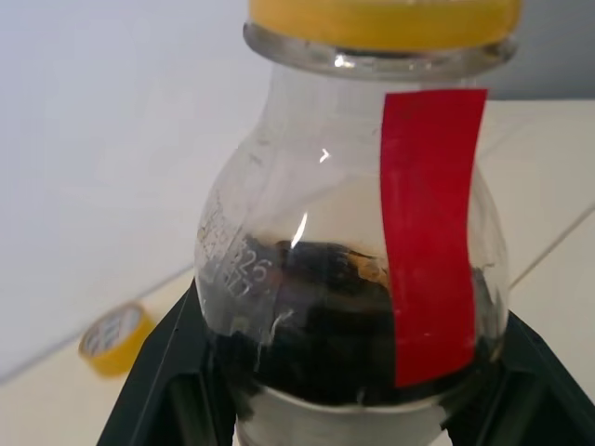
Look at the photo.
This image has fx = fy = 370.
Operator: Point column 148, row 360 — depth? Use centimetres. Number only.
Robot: 6.4
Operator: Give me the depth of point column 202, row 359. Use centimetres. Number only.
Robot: 6.2
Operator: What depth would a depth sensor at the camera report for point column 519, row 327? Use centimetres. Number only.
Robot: 7.6
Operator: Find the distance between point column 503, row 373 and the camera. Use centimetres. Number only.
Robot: 6.5
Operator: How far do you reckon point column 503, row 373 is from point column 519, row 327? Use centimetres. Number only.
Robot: 1.5
